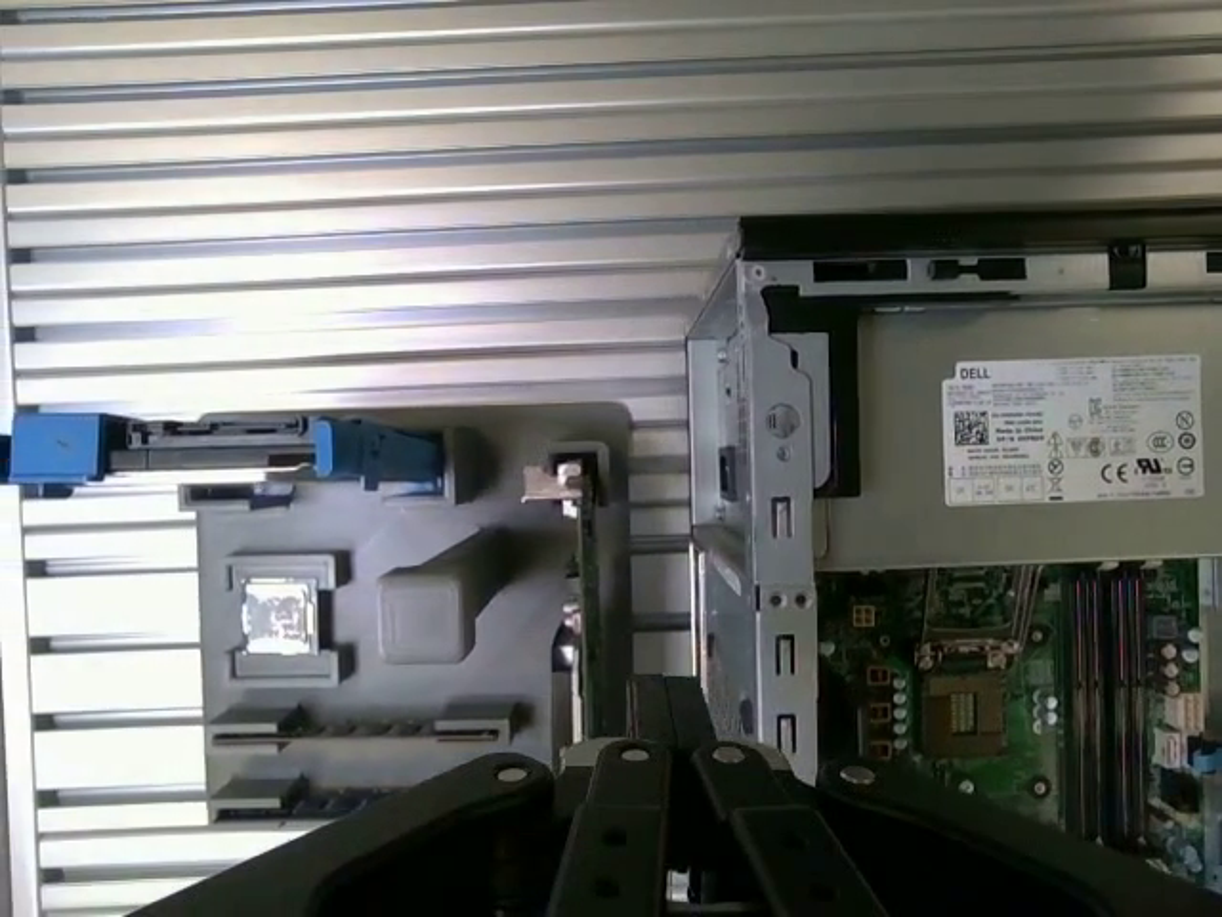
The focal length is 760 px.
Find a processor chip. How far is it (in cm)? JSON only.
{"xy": [277, 606], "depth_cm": 36.3}
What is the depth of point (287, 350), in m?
0.38
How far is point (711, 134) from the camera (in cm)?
37.6
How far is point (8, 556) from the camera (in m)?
0.38
